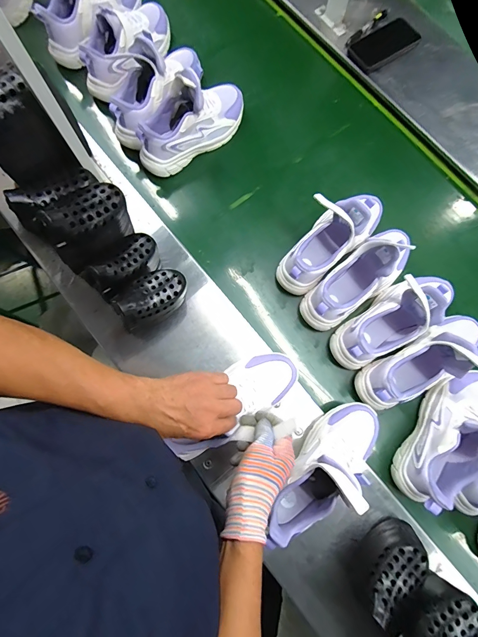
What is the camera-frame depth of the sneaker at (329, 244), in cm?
61.3
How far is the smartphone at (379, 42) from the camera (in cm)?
74.7
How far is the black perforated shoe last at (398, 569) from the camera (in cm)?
49.4
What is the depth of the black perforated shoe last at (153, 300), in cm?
54.9
